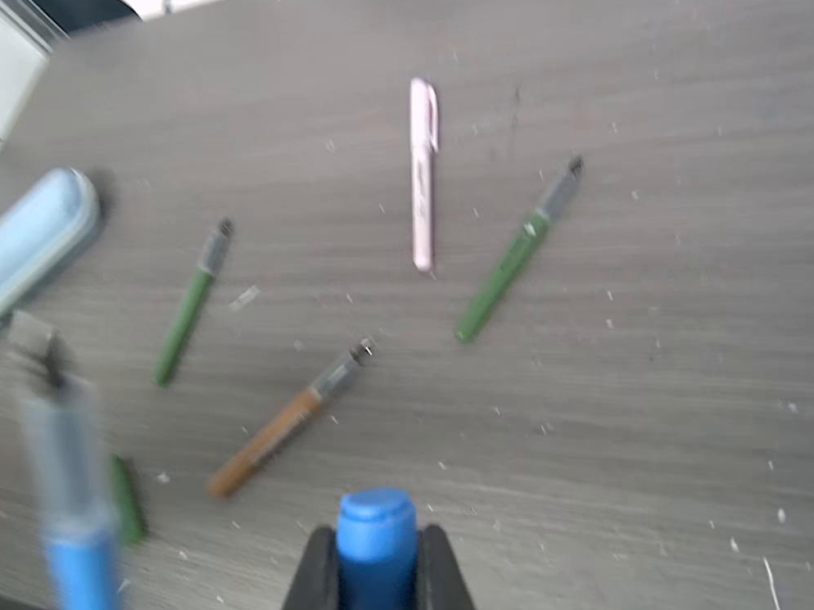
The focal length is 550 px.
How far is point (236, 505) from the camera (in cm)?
31.9
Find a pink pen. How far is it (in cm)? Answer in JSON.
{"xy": [425, 102], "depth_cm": 39.0}
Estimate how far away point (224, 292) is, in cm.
39.9
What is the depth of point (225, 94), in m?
0.52
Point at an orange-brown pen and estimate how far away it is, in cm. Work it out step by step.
Location: (338, 375)
Opposite edges: (213, 495), (372, 341)
Span in the image = √((372 − 213)² + (495 − 341)²) = 221 px
Physical span ≈ 12.4 cm
Depth = focal length × physical span ÷ span in the image = 550 × 12.4 ÷ 221 = 30.9 cm
